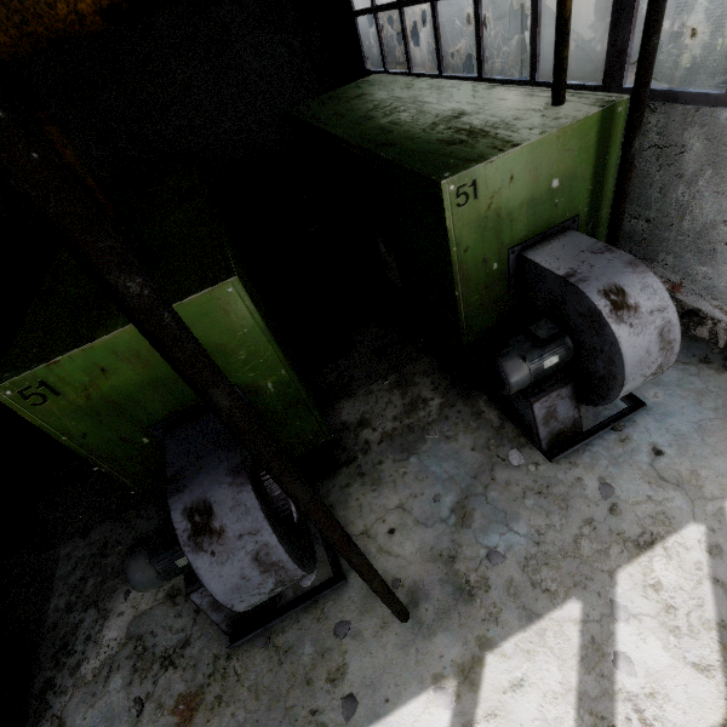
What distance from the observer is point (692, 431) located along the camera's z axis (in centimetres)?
422

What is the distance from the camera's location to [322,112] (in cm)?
669

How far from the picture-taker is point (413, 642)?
361 centimetres

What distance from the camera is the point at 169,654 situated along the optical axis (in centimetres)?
415

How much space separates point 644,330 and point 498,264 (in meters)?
1.50

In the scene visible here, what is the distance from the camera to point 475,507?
4323 mm

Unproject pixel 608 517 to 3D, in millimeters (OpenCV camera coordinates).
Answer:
(2497, 1574, 3869)

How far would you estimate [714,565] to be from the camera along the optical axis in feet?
11.1

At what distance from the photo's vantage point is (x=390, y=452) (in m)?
5.13

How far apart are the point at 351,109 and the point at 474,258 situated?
394cm

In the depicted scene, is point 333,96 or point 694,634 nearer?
point 694,634

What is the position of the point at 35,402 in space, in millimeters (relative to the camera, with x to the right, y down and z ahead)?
(-2617, 318, 3157)

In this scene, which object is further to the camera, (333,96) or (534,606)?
(333,96)

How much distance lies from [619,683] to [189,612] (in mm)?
4252

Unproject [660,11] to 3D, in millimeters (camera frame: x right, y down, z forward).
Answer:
(2130, -2515, 2752)

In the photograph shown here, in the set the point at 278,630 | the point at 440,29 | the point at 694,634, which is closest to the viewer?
the point at 694,634

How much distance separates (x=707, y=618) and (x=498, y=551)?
168cm

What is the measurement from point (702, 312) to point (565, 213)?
8.14 ft

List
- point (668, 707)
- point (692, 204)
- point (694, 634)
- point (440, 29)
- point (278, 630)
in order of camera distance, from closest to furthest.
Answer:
point (668, 707), point (694, 634), point (278, 630), point (692, 204), point (440, 29)

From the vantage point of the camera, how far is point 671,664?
9.92 feet

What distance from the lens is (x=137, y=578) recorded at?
3492 mm

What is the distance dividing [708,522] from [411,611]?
2966 millimetres

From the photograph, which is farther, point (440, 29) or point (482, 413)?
point (440, 29)
